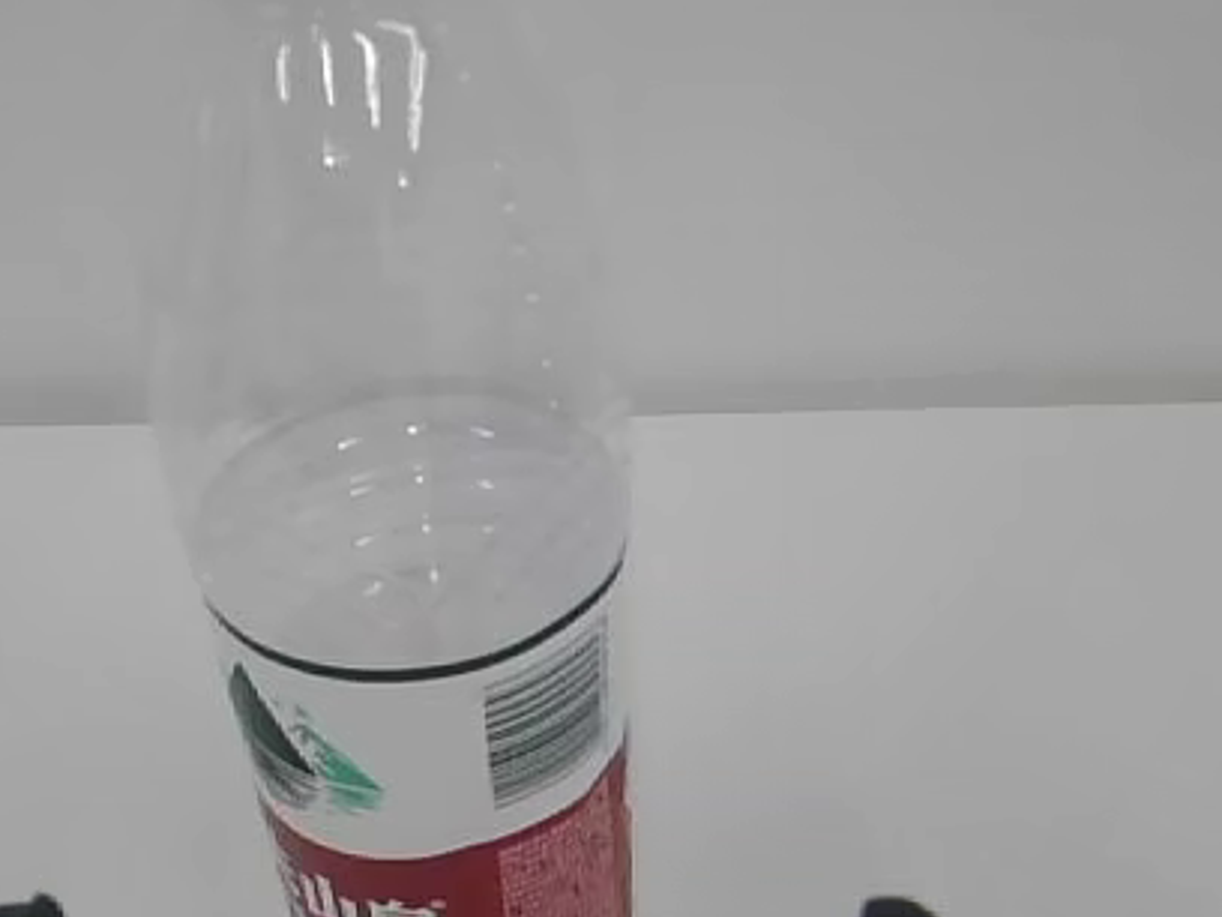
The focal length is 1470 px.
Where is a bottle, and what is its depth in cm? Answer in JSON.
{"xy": [390, 418], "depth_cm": 17.8}
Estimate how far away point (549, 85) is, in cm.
39.8
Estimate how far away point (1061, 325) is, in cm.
43.6
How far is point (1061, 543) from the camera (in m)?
0.386
